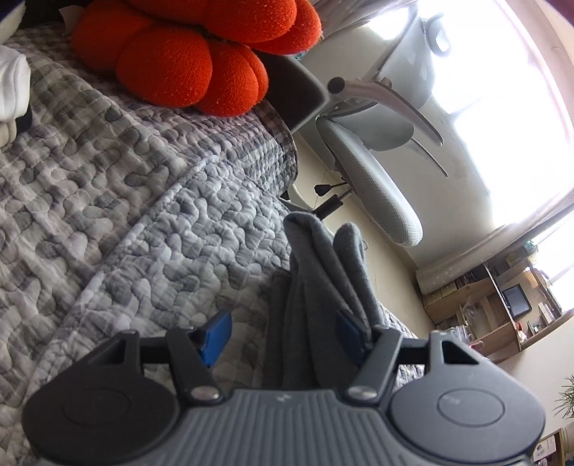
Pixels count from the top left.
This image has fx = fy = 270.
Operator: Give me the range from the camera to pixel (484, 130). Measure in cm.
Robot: Looks like 156.9 centimetres.
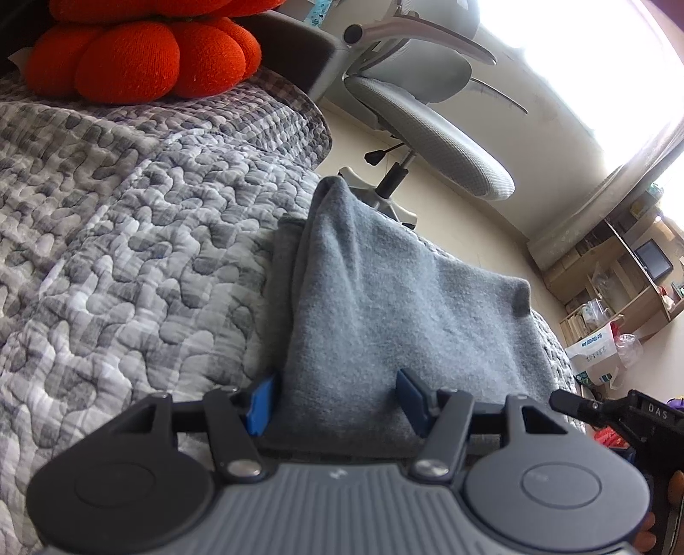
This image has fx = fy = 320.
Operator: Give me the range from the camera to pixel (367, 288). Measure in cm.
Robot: Looks like 20.4 centimetres.
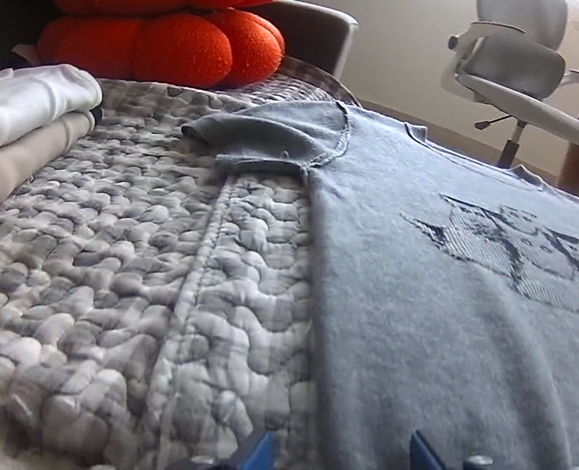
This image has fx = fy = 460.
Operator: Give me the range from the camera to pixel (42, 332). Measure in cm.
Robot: Looks like 18.6 centimetres.
